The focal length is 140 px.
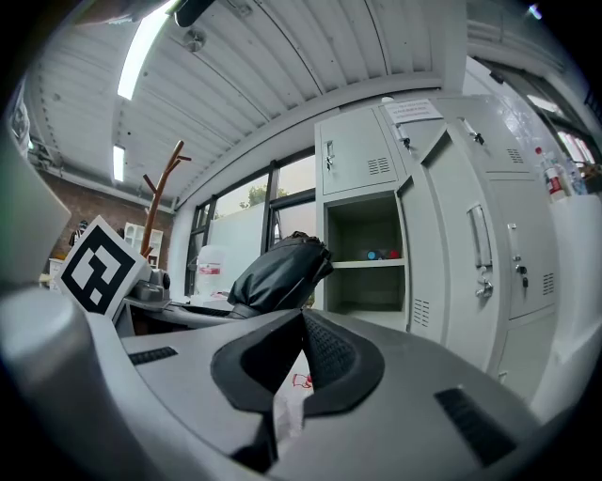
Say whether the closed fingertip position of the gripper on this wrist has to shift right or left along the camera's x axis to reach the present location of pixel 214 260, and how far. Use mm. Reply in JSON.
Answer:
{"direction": "left", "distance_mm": 794}

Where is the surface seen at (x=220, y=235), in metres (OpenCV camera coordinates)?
(-1.399, -0.072, 2.234)

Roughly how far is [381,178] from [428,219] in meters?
0.223

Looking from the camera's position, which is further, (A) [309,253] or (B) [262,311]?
(A) [309,253]

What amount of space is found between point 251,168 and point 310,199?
125.8 centimetres

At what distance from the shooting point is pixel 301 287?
0.505 ft

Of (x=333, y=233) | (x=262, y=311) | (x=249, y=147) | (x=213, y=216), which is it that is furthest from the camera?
(x=213, y=216)

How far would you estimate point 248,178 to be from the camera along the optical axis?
2161 millimetres

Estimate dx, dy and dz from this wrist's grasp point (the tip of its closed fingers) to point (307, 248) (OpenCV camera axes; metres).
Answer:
(0.013, -0.042, 0.070)

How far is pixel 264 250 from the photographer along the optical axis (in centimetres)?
152.0

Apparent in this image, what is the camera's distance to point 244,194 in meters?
2.183

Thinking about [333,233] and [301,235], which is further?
[333,233]

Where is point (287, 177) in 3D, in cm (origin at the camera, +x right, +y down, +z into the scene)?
(-19.5, -80.8, 174.2)

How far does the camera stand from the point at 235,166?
77.46 inches

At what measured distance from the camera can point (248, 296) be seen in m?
0.147

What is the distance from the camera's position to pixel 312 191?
1393 millimetres

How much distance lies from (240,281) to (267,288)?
1.66 inches

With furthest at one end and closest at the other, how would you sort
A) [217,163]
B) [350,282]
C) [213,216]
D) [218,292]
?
1. [213,216]
2. [217,163]
3. [218,292]
4. [350,282]

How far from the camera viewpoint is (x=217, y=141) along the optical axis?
1698 millimetres

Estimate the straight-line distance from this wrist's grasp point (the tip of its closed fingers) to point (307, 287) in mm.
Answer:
54

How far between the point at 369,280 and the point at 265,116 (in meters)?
2.058

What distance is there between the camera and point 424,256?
267mm

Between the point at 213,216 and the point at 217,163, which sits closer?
the point at 217,163

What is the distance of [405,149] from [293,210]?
4.202ft

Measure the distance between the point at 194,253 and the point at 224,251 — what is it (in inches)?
92.89

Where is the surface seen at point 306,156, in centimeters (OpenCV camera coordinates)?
(4.6, -103.9, 162.5)

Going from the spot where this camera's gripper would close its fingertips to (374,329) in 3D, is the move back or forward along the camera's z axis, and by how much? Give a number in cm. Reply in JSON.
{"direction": "back", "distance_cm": 3.5}
